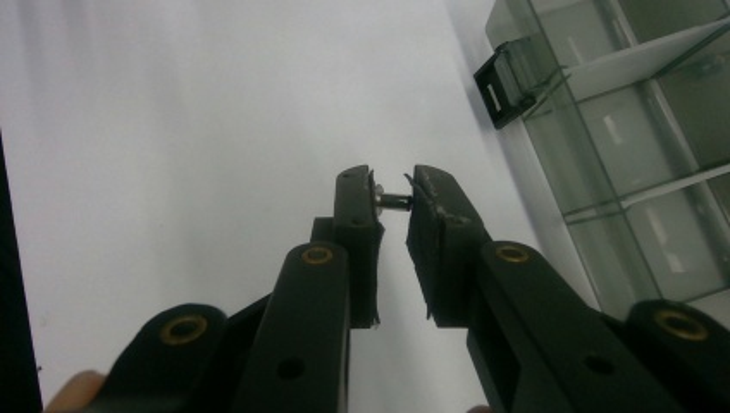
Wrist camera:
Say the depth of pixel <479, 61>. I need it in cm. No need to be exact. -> Somewhere near 17 cm.
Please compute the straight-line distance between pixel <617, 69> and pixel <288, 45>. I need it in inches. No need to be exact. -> Roughly 6 in in a straight line.
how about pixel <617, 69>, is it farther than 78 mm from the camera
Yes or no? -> Yes
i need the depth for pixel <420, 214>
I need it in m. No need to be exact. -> Around 0.09 m.
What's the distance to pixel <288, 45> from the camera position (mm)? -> Somewhere near 182 mm.
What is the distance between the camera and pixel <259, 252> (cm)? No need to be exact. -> Its depth is about 17 cm.
